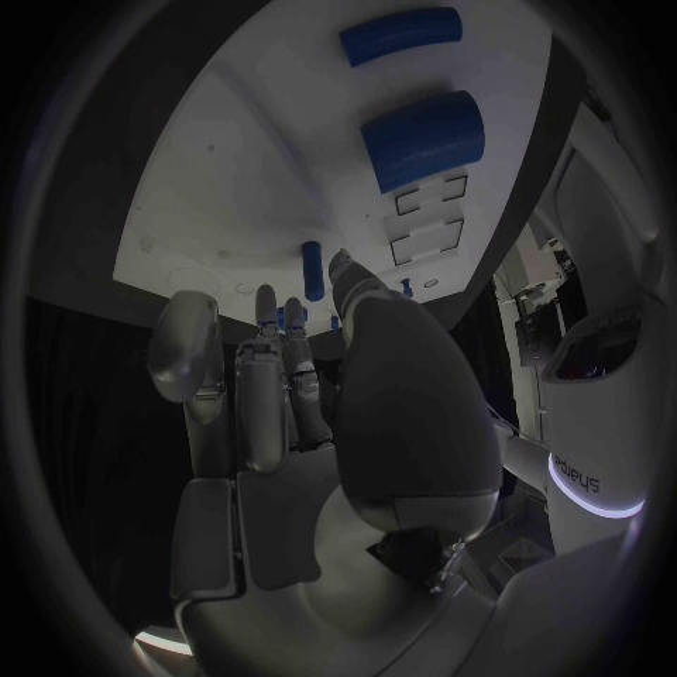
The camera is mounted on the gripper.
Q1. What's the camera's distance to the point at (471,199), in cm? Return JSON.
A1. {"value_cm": 12.8}

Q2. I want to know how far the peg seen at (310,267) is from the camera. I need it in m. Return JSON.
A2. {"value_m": 0.146}

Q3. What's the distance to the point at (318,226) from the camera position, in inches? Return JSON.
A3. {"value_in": 5.3}

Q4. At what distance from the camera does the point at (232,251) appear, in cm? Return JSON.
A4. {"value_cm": 13.6}

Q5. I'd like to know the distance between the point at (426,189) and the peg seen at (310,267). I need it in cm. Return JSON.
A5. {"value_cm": 10.0}

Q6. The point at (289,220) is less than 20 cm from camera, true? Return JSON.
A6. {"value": true}

